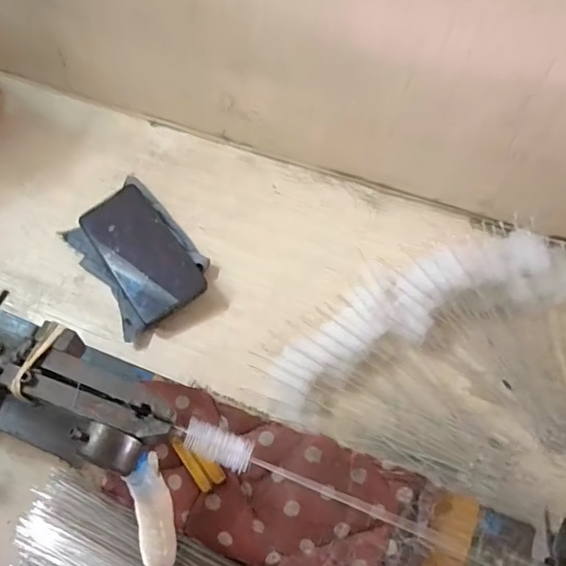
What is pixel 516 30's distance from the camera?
0.440m

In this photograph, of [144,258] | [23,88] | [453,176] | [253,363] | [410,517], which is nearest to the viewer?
[410,517]

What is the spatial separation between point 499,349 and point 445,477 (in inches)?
5.61

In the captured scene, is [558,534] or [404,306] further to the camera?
[404,306]

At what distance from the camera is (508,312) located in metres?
0.523

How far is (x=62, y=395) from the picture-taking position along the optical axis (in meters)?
0.300

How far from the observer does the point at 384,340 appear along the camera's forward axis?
1.629ft

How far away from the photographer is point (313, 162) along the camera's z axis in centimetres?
61.2

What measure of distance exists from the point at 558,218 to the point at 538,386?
0.184 meters

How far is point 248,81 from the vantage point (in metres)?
0.562

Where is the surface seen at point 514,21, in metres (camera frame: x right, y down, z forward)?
(0.174, -0.199, 0.435)

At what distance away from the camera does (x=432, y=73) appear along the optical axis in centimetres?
49.4

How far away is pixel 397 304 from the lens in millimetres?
504

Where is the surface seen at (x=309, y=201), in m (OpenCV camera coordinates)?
(0.026, -0.091, 0.596)

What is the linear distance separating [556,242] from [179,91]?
44.5cm

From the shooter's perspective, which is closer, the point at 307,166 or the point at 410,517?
the point at 410,517

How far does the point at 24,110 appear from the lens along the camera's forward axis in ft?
2.057

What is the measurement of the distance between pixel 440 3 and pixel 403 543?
0.422m

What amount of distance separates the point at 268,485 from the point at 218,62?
434 millimetres

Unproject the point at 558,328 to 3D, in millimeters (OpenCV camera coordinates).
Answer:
(274, 50, 541)

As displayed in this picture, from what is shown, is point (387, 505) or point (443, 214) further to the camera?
point (443, 214)

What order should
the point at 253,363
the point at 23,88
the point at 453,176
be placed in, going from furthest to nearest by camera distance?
the point at 23,88 > the point at 453,176 > the point at 253,363

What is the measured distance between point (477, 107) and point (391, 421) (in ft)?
0.994
